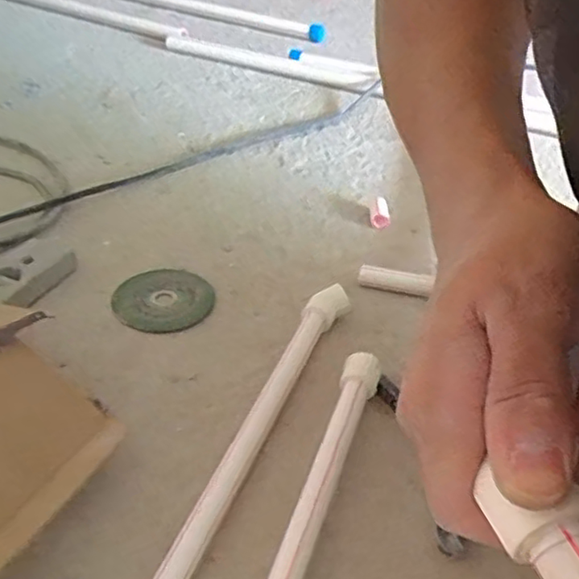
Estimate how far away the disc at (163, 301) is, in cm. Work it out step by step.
Edge pixels: (111, 301), (215, 301)
Actual span ≈ 9.9 cm
Span in the image = 215 - 111 = 104 px
Focal length ≈ 610 px
Distance from the camera = focal length · actual span / span in the image = 610 · 9.9 / 104 = 58.1 cm
